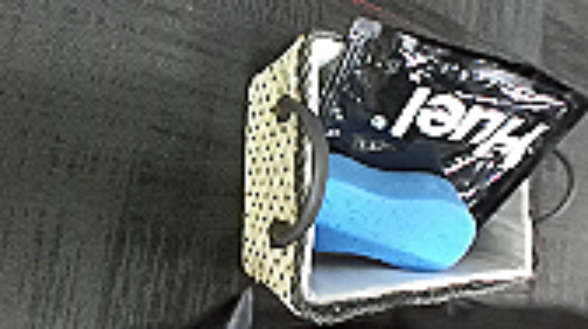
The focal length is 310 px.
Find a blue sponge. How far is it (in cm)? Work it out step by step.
Location: (393, 218)
Endpoints: (388, 261), (406, 172)
Span in the image = √((406 − 388)² + (261 − 172)²) = 91 px
Real span ≈ 11.6 cm
Distance = focal length × real span / span in the image = 310 × 11.6 / 91 = 39.5 cm
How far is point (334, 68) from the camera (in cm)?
34.9
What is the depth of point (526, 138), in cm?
36.6
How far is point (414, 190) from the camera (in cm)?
37.1
